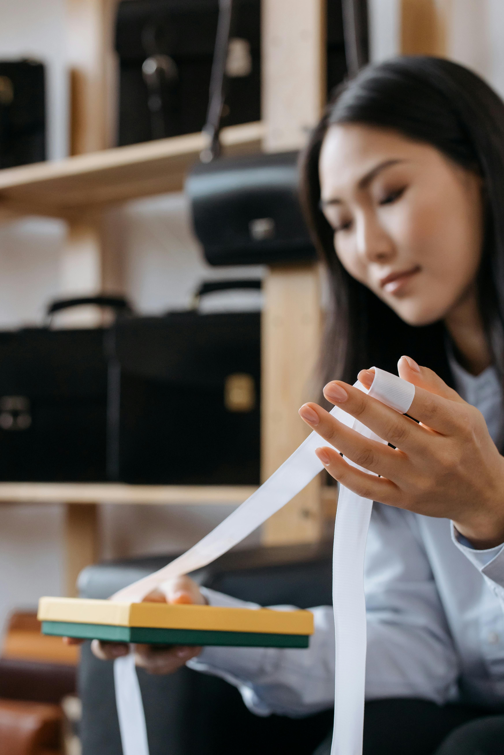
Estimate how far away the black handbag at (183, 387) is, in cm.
224.7
